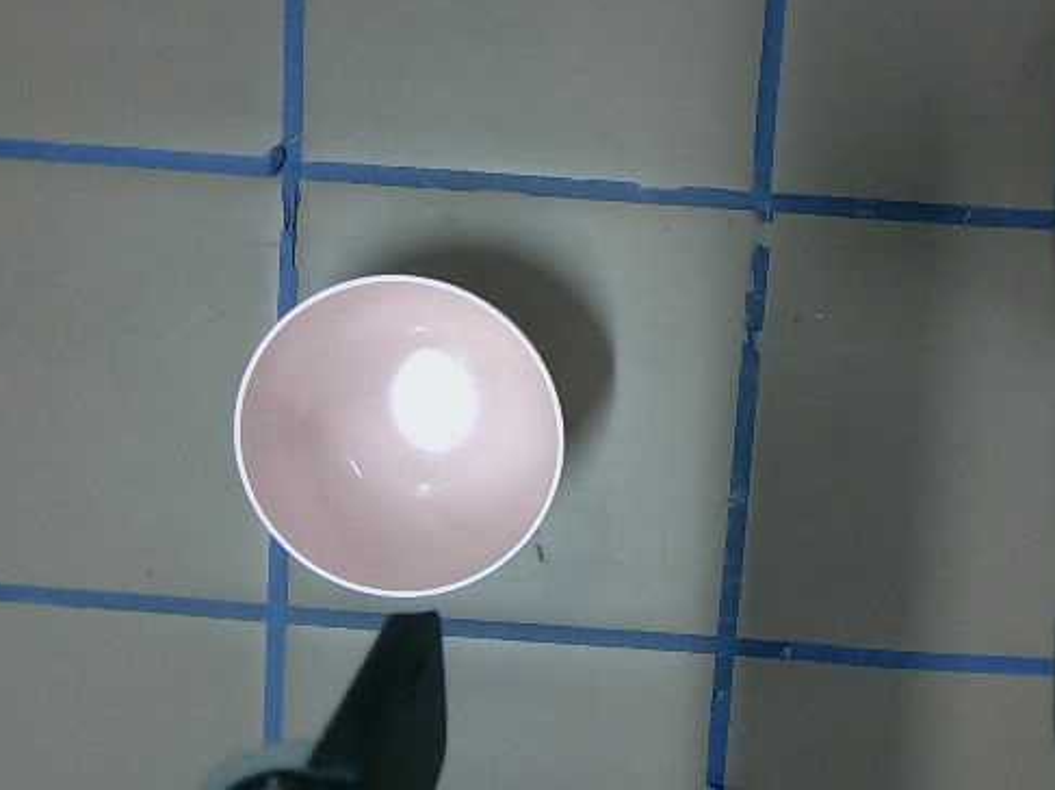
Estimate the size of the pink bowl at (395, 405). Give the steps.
Physical span ≈ 14.7 cm
Edges: (235, 436), (562, 436)
Apparent span = 562 − 235 = 327 px
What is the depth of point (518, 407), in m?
0.50
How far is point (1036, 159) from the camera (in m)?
0.50
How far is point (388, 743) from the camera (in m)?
0.12
